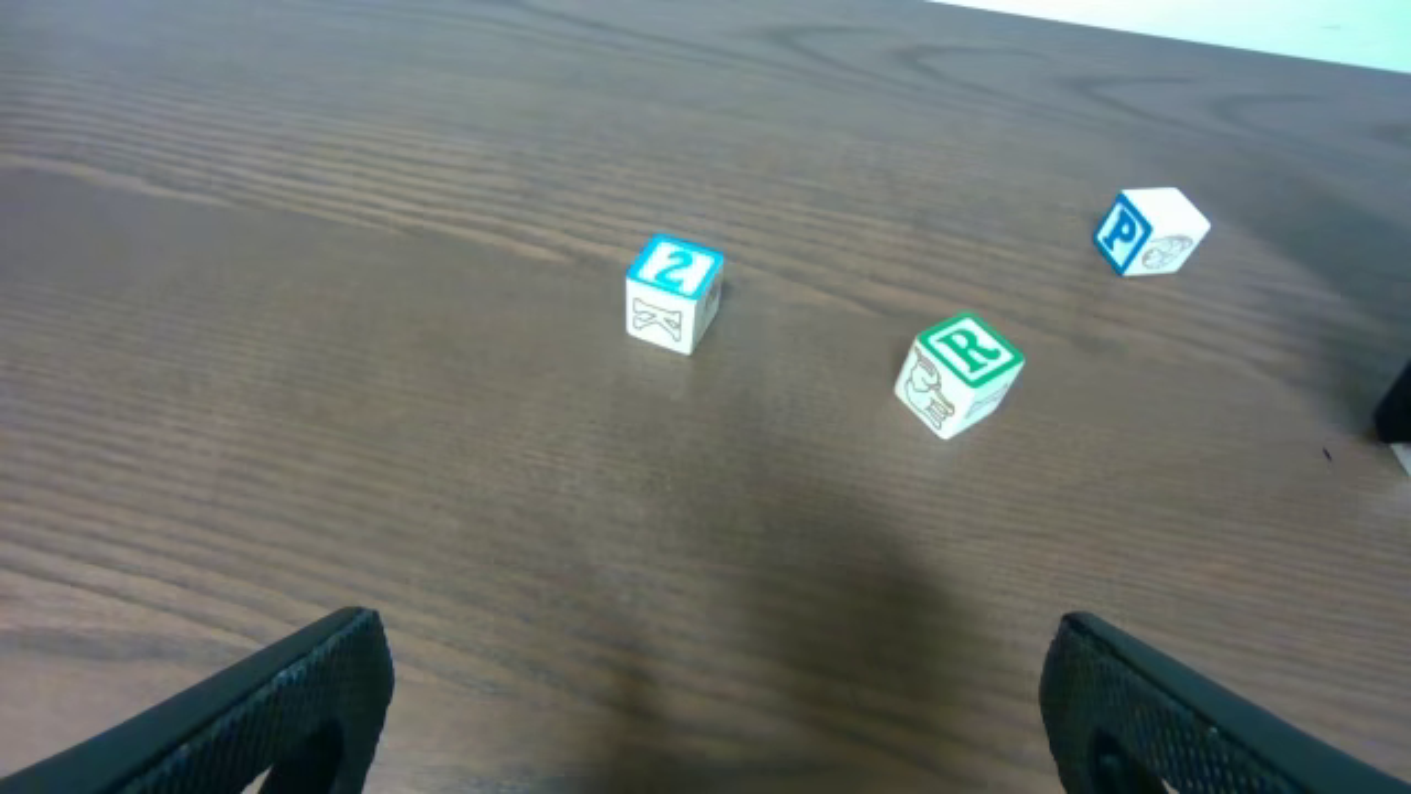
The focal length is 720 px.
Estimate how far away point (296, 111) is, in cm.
36.8
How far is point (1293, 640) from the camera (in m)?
0.228
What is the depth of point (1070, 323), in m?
0.314
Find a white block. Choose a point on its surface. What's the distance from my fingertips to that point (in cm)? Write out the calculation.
Where the fingertips would meet: pixel (704, 651), depth: about 9.5 cm
White block: pixel (673, 274), depth: about 26.4 cm
Forward = object depth - fingertip depth = 26.4 - 9.5 = 16.9 cm
Right of the fingertips: about -1.3 cm
Down from the fingertips: about -7.9 cm
Distance = sqrt(forward^2 + right^2 + down^2) = sqrt(16.9^2 + (-1.3)^2 + (-7.9)^2) = 18.7 cm
